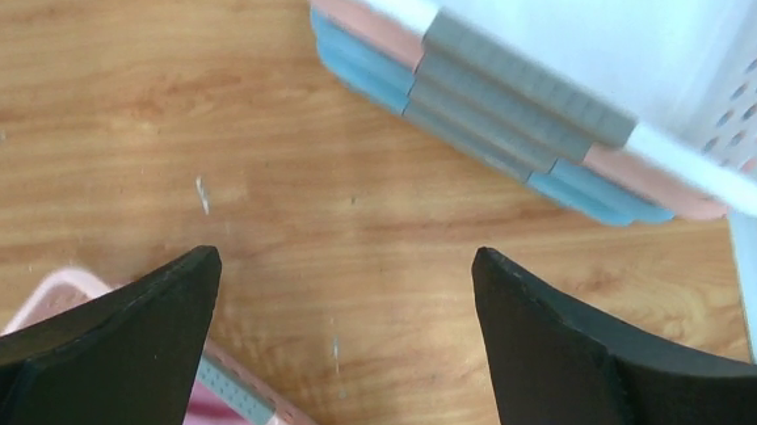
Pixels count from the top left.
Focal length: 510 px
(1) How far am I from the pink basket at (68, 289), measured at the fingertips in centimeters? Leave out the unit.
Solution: 21.6
